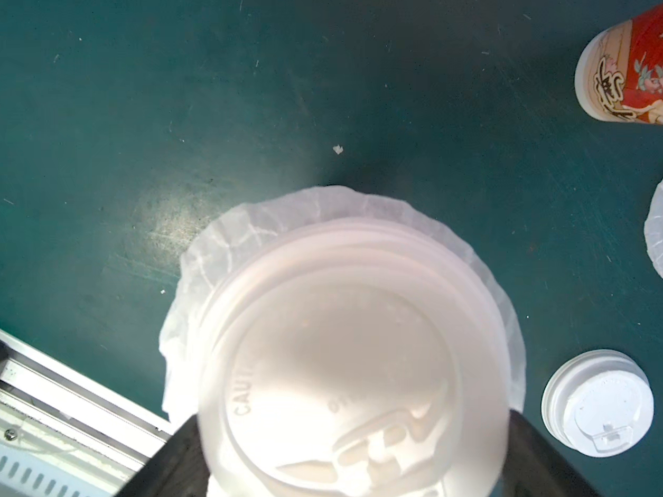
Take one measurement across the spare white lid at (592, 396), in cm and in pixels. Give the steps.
True size ≈ 9.5 cm
Opposite edges: (563, 365), (635, 444)
Size in the image = √((635 - 563)² + (444 - 365)²) = 107 px
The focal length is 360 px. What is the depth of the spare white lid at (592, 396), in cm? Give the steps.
Depth = focal length × true size / size in the image = 360 × 9.5 / 107 = 32.0 cm
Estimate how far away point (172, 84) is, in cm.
24.9
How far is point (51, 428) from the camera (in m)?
0.307
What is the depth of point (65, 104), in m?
0.249
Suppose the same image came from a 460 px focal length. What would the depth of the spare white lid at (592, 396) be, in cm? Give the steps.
Depth = focal length × true size / size in the image = 460 × 9.5 / 107 = 40.8 cm
